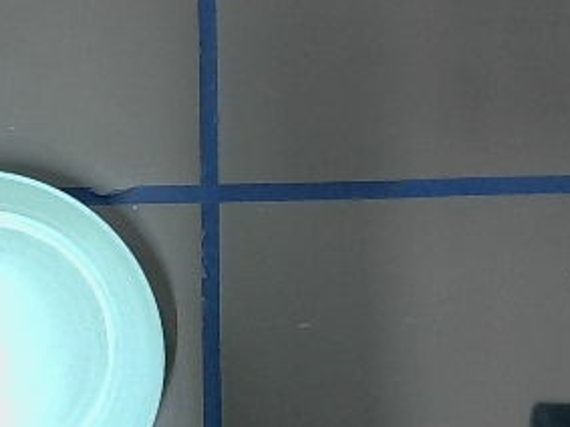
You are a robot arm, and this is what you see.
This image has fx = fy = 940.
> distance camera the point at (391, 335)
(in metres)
0.53 metres
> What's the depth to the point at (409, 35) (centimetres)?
51 centimetres
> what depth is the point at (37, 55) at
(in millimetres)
491 millimetres
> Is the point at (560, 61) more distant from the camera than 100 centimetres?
no
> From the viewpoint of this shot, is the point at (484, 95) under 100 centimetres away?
yes
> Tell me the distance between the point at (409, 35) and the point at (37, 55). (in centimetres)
20 centimetres
